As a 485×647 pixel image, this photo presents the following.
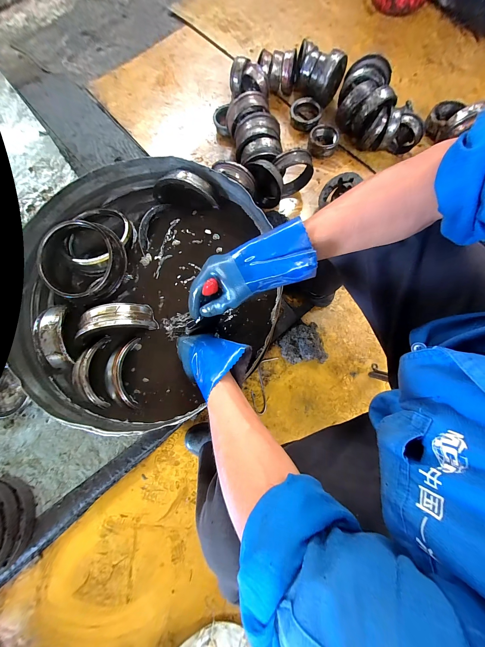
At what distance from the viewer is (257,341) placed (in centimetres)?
49.7

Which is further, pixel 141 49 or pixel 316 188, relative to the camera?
pixel 141 49

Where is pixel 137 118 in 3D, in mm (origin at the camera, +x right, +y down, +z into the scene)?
(-516, -1010, 1122)

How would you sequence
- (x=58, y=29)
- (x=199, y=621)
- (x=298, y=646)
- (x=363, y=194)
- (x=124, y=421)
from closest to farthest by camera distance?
(x=298, y=646) < (x=363, y=194) < (x=124, y=421) < (x=199, y=621) < (x=58, y=29)

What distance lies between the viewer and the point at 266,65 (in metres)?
1.099

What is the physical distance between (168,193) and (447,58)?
1807 millimetres

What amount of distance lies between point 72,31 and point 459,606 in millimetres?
2431

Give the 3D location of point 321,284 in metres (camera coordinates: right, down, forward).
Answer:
(0.221, -0.110, 0.639)

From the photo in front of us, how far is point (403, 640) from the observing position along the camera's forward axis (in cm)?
12.2

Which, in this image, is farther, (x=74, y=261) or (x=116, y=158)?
(x=116, y=158)

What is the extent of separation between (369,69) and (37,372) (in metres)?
1.583

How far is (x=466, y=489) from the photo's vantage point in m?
0.149

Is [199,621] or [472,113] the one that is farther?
[472,113]

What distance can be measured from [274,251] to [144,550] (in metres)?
0.942

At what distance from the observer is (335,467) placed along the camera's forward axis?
1.130 feet

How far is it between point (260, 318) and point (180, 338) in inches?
6.95

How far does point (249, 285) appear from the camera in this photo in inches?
13.59

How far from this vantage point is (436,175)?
256 millimetres

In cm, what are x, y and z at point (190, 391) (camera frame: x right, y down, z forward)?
(-10.6, 14.0, 46.6)

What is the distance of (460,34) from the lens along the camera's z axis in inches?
50.71

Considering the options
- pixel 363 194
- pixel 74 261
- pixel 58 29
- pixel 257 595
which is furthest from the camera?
pixel 58 29

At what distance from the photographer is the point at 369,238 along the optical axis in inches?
12.67

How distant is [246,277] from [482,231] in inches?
11.36
